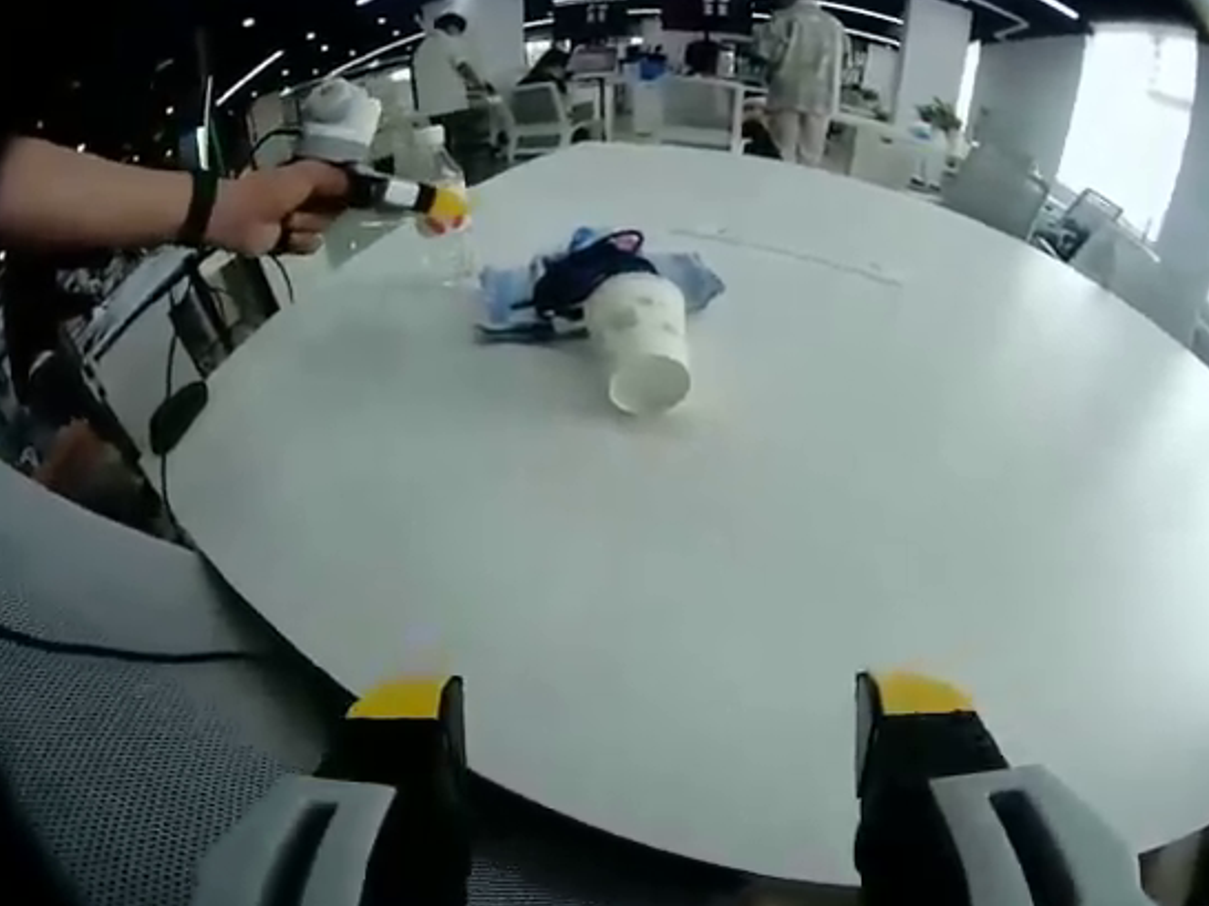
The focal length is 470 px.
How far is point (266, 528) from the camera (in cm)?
23.9
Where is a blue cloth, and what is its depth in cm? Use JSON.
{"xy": [508, 289], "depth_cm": 38.8}
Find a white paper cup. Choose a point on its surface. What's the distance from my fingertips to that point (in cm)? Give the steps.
Where the fingertips would meet: at (695, 673), depth ≈ 12.8 cm
White paper cup: at (636, 317), depth ≈ 28.1 cm
Ahead = object depth − fingertip depth = 28.1 − 12.8 = 15.3 cm
Right of the fingertips ≈ -2.3 cm
Down from the fingertips ≈ -15.8 cm
Total distance = √(ahead² + right² + down²) = √(15.3² + (-2.3)² + (-15.8)²) = 22.1 cm
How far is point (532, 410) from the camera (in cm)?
30.7
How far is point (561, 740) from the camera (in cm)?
17.9
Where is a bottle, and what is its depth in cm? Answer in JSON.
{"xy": [450, 262], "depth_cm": 45.0}
